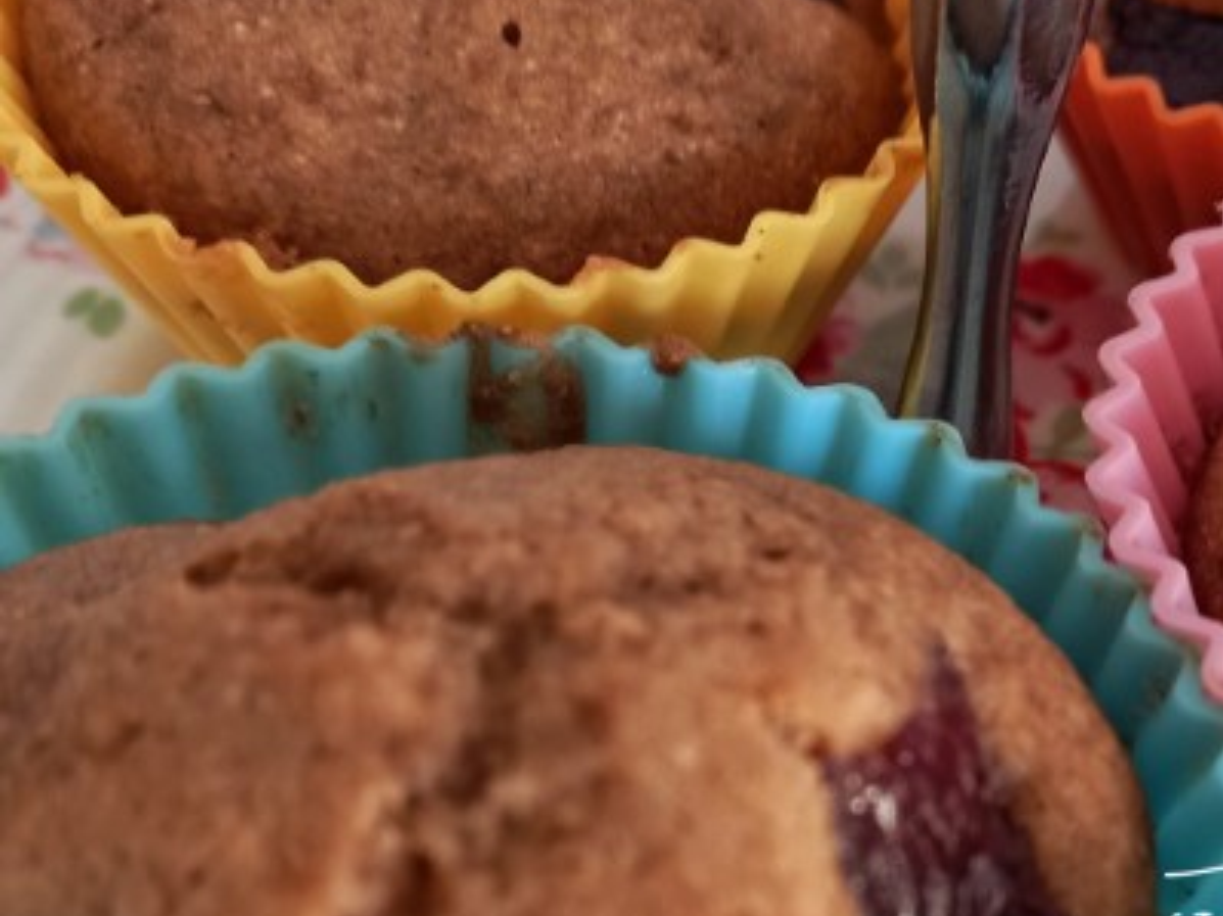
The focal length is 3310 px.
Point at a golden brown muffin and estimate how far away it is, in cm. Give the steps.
Pixel: (458, 10)
Opposite edges: (22, 4), (887, 22)
Size in the image = sqrt((887 - 22)**2 + (22 - 4)**2) = 865 px
True size ~ 6.1 cm
Distance = focal length * true size / size in the image = 3310 * 6.1 / 865 = 23.3 cm
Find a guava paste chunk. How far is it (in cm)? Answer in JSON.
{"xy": [973, 911], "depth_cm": 17.8}
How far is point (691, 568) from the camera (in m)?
0.181
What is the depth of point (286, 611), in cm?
17.6
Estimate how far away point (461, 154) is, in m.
0.230
